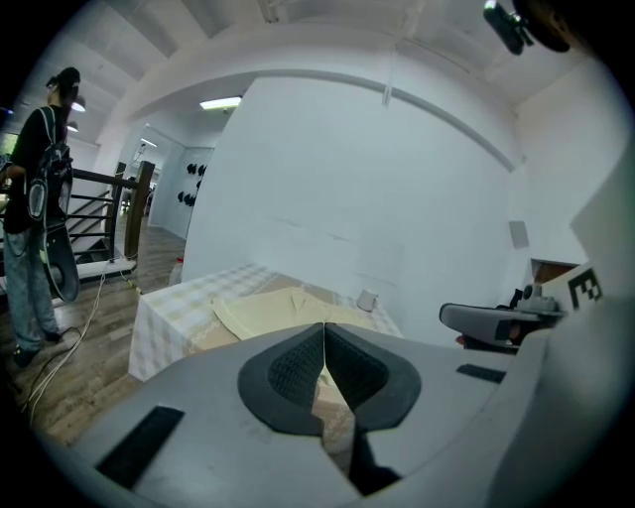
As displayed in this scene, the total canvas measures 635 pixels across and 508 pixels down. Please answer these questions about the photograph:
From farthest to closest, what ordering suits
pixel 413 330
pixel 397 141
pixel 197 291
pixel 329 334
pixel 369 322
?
pixel 413 330
pixel 397 141
pixel 369 322
pixel 197 291
pixel 329 334

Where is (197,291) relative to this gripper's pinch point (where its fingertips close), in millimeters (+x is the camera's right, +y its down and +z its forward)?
(-381, 66, 266)

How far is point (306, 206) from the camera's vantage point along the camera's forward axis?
0.78 m

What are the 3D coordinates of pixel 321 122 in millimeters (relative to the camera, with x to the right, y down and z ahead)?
(11, -779, 732)

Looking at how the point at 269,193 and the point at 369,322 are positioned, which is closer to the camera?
the point at 369,322

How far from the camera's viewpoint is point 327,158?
0.75m

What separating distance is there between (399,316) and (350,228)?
0.58 meters

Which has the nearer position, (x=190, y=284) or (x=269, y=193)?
(x=190, y=284)

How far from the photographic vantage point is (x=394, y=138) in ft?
2.32

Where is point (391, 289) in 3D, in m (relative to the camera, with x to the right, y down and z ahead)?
(0.395, 0.206, 0.772)

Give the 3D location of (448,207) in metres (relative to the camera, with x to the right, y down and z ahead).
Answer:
(0.769, -0.265, 0.713)

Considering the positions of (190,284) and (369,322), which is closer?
(190,284)

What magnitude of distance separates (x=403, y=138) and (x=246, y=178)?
3.195 ft

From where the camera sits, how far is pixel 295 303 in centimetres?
54.1

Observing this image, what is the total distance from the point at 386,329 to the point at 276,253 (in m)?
0.65

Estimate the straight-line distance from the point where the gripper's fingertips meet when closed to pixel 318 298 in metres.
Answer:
0.57

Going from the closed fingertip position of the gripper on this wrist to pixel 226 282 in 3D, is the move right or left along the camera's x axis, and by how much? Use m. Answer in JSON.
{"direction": "left", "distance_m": 0.358}

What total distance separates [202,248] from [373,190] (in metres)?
1.11

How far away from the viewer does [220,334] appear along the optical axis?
270 mm

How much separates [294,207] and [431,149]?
3.031ft

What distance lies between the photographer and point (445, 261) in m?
0.74

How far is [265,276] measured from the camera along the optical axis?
697mm

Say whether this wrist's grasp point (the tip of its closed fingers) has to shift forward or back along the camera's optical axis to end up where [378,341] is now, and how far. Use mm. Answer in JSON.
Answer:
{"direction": "back", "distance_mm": 36}

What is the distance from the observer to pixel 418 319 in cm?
77.1

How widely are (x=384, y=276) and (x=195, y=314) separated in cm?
81.2

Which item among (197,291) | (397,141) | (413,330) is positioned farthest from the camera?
(413,330)

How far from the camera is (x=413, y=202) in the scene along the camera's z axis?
73.1 centimetres
